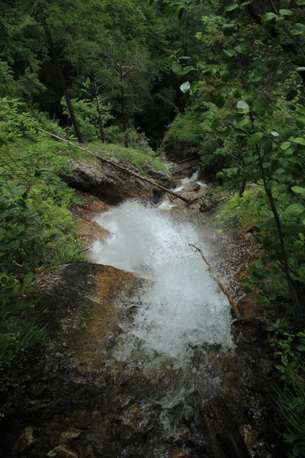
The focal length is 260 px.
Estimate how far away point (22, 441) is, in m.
2.672
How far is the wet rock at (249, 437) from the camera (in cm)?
282.4
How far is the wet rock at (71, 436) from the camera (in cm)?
280.7
